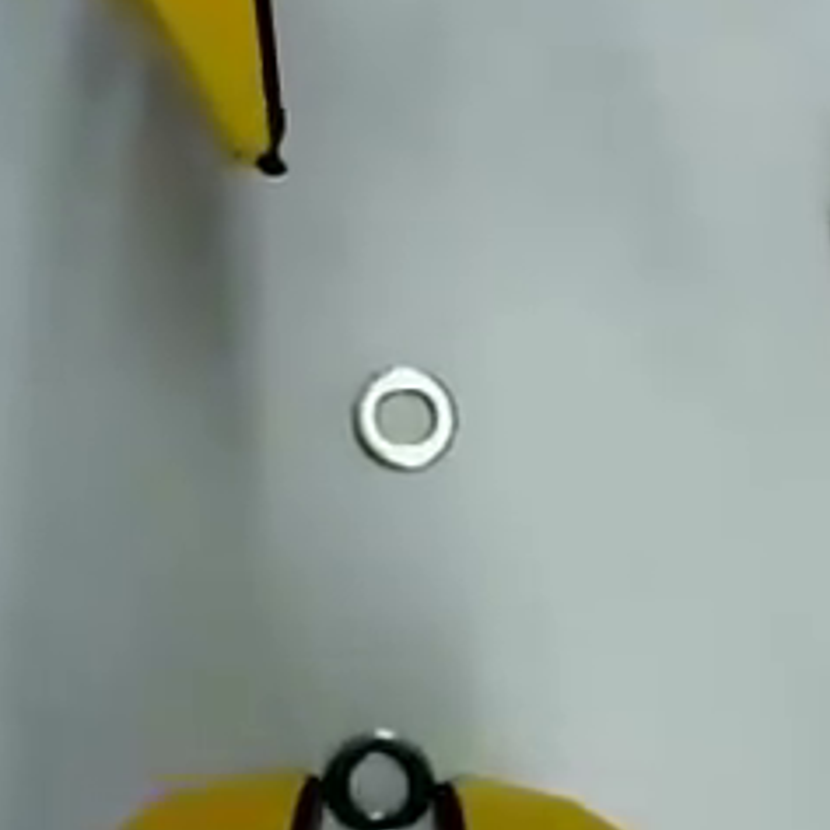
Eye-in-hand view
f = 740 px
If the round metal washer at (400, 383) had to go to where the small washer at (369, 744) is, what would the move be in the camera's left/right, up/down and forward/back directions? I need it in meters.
0.006 m left, then 0.064 m down, then 0.015 m back
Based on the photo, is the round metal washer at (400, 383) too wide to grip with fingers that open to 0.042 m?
No
